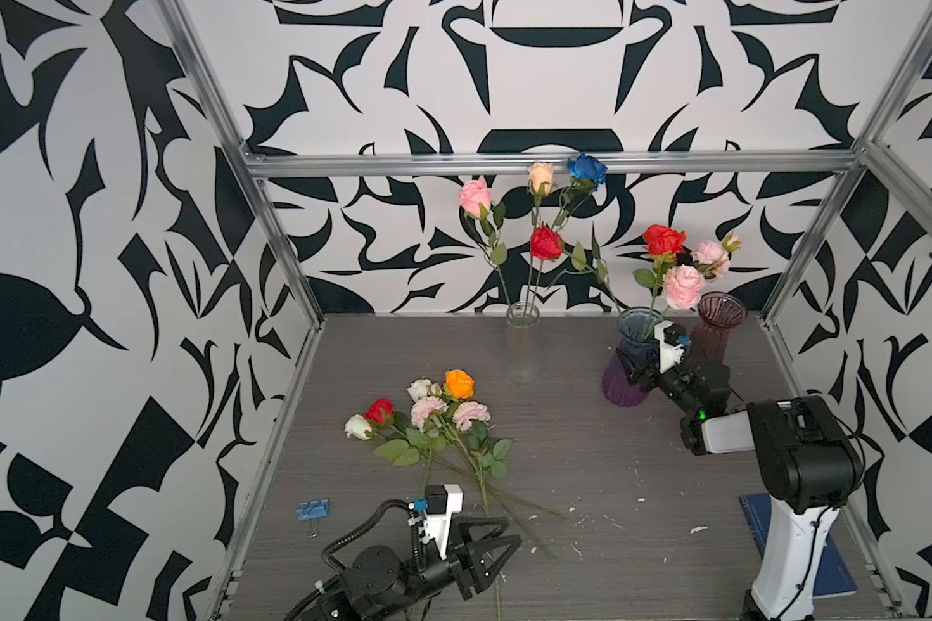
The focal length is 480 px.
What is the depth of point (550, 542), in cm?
87.6
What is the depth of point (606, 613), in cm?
79.8
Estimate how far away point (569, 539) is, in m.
0.88
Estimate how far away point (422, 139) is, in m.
0.94
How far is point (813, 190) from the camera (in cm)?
102.9
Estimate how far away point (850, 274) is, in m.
0.99
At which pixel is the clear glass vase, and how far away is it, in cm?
(522, 343), 103.9 cm
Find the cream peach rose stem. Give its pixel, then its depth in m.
(540, 175), 0.872 m
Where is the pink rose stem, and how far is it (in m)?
(474, 198), 0.794 m
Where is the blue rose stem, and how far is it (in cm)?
(585, 171), 86.6 cm
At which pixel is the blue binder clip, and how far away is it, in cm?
(310, 511), 87.5 cm
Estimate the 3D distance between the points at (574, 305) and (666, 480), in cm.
53.2
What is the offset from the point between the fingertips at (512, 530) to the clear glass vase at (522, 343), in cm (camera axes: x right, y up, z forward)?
1.4, 28.7, 34.0
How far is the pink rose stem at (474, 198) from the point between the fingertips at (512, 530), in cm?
53.0
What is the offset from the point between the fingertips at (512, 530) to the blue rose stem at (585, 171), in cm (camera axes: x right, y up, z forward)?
12.9, 59.0, 16.7
